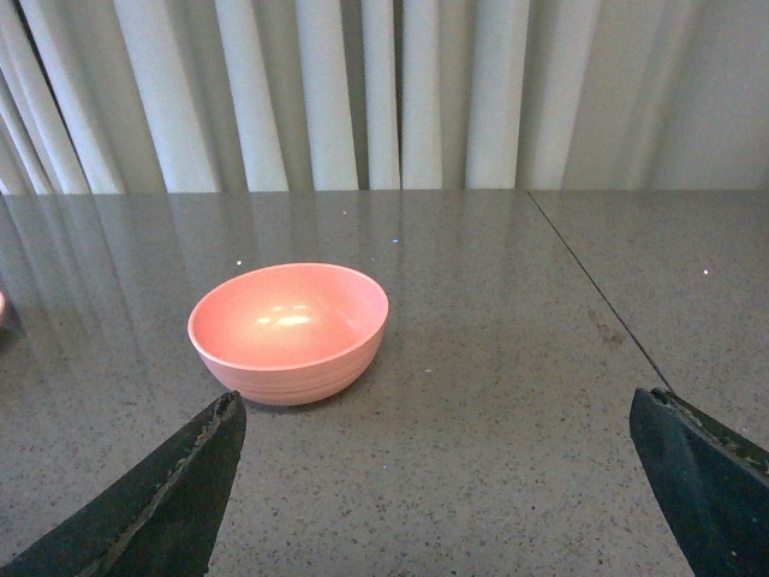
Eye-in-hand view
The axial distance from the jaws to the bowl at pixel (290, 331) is 0.251 meters.
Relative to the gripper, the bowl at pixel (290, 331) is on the left.
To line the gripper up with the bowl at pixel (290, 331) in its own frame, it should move 0.087 meters to the left and 0.154 meters down.
